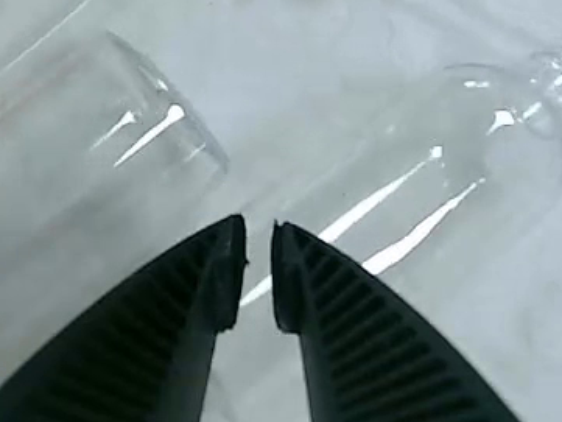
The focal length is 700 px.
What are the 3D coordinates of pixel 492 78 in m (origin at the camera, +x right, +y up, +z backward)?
(0.058, 0.036, -0.189)

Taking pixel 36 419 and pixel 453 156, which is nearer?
pixel 36 419

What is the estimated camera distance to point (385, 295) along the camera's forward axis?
0.115 m

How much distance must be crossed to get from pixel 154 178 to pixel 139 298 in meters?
0.071

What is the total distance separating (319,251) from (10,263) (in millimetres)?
88

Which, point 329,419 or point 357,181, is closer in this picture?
point 329,419

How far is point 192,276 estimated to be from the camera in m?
0.122

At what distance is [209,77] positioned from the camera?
0.183m

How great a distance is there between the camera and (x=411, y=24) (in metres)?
0.190

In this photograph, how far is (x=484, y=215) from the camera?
18.5 cm

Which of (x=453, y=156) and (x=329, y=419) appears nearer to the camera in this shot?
(x=329, y=419)

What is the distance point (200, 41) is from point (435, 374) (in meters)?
0.118

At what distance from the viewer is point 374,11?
0.623ft

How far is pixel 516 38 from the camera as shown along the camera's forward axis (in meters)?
0.191

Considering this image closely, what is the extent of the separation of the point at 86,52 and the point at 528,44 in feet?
0.394

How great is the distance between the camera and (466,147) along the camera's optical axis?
0.610 feet

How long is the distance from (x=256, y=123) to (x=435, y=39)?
5.5cm

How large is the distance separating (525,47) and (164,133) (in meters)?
0.102

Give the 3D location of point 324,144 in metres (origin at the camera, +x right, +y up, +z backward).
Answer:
(0.012, 0.018, -0.184)

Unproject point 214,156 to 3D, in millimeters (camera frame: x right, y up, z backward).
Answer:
(-17, 14, -181)

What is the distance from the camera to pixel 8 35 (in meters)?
0.182
